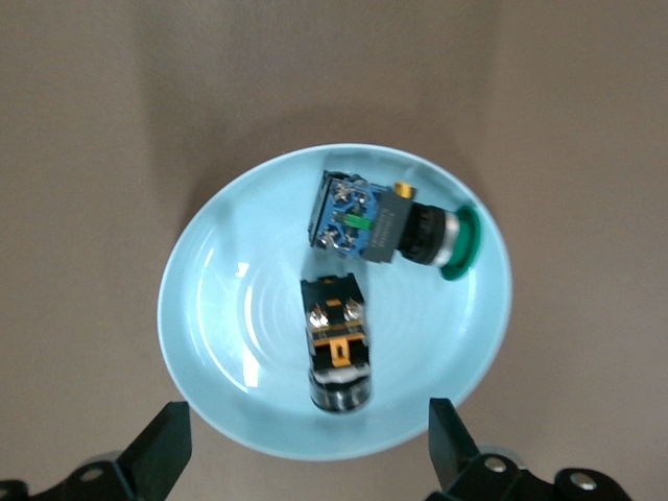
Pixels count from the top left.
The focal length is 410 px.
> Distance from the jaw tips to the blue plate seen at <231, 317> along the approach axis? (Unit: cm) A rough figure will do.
6 cm.
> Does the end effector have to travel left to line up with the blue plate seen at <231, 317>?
Yep.
